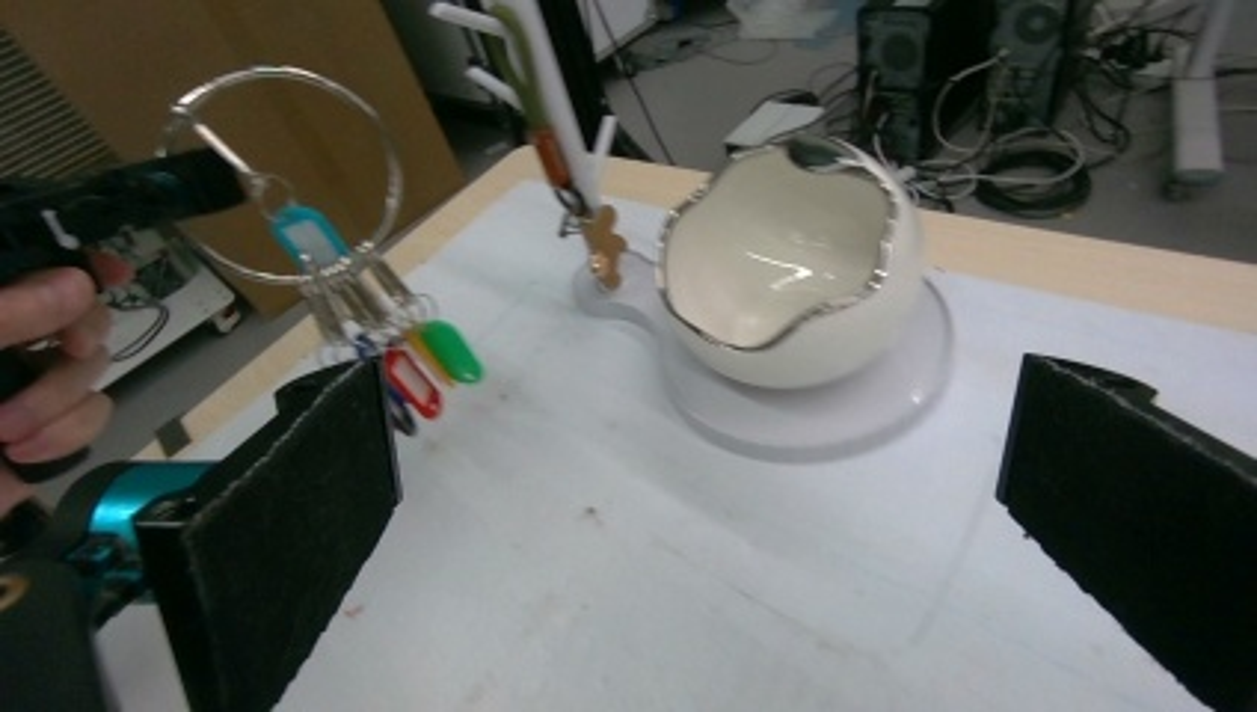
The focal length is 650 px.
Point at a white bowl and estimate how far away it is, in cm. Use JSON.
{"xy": [793, 253], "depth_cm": 38.2}
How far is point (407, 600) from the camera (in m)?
0.339
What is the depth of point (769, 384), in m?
0.324
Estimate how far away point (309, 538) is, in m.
0.072
